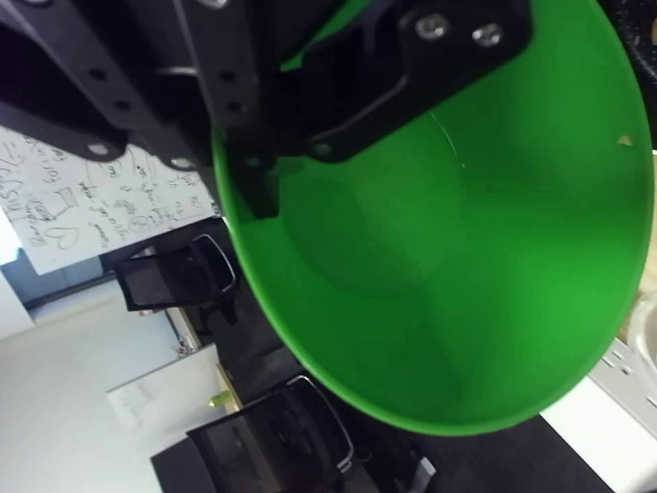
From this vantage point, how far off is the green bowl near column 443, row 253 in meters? 0.220 metres.
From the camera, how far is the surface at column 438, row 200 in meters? 0.224 metres.
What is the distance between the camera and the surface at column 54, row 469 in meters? 4.305 metres.
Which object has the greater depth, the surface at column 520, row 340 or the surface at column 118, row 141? The surface at column 520, row 340.
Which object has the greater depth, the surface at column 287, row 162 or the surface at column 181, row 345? The surface at column 181, row 345.
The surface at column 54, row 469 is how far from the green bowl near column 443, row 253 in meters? 5.088 metres.
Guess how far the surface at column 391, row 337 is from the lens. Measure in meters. 0.183 metres.
